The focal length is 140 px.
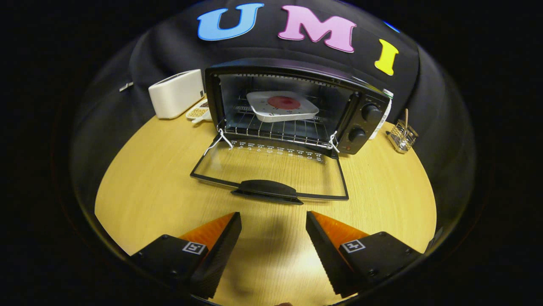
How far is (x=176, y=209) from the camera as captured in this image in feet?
0.628

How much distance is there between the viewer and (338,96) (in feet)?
0.827

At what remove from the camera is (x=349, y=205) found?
23.5cm

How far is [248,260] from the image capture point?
0.153m

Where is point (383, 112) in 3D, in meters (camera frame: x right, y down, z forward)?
(0.211, -0.103, 0.196)

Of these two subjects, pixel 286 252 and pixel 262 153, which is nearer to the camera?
pixel 286 252

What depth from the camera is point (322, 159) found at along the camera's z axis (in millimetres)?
308

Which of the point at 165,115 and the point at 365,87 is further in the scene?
the point at 165,115

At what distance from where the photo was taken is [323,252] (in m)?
0.083

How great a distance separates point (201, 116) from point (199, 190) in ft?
0.847

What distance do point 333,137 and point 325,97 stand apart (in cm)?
17.0

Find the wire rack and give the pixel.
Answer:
(275, 129)

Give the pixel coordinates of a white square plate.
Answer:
(282, 106)

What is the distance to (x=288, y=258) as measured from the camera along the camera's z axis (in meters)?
0.161

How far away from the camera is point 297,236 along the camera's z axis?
0.190 meters

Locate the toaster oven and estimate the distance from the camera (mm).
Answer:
(360,123), 230 mm

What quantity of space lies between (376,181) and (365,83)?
258mm

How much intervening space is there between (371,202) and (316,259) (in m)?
0.180

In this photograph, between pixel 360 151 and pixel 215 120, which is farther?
pixel 360 151

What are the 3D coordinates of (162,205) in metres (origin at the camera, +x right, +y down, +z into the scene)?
(-0.219, 0.105, 0.189)
